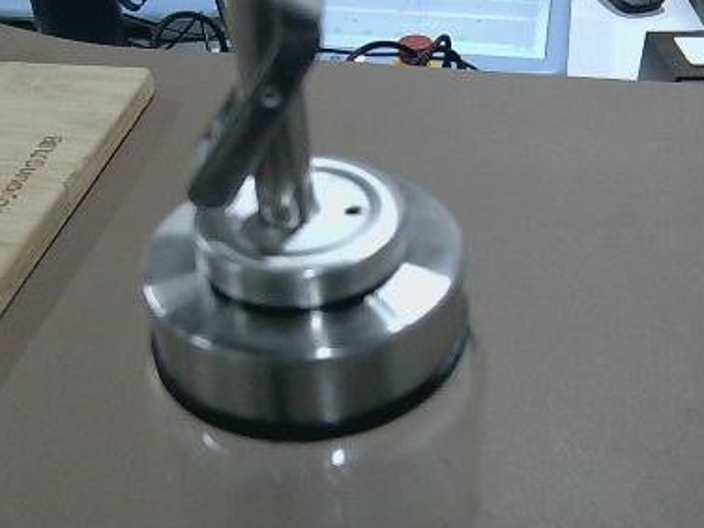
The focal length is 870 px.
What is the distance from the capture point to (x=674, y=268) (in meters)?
0.386

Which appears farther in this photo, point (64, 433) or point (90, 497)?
point (64, 433)

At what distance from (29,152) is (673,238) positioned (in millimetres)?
321

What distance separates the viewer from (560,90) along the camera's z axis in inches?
20.57

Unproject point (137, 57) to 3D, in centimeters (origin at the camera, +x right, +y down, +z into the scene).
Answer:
(-13.9, -13.5, 57.4)

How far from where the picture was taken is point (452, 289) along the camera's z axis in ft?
0.544

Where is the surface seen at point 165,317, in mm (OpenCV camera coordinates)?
(-35, 10, 167)

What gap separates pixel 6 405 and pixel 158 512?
3.28 inches

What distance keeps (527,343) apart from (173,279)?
21.2 cm

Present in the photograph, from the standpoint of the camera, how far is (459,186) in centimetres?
44.3

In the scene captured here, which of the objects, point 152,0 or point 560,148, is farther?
point 152,0

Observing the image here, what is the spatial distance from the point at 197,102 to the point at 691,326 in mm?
313

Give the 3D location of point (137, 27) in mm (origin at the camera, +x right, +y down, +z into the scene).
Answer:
(-192, -213, 794)

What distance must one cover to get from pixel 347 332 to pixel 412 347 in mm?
13

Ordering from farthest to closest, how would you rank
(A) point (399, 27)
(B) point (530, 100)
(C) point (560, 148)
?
1. (A) point (399, 27)
2. (B) point (530, 100)
3. (C) point (560, 148)

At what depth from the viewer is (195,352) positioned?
163 mm

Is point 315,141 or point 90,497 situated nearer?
point 90,497

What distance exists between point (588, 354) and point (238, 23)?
0.808 feet

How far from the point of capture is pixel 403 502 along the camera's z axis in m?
0.292

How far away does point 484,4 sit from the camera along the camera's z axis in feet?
2.675

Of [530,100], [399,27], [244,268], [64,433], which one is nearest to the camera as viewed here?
[244,268]

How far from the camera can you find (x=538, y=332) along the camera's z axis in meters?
0.357

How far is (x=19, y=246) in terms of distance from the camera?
388 millimetres
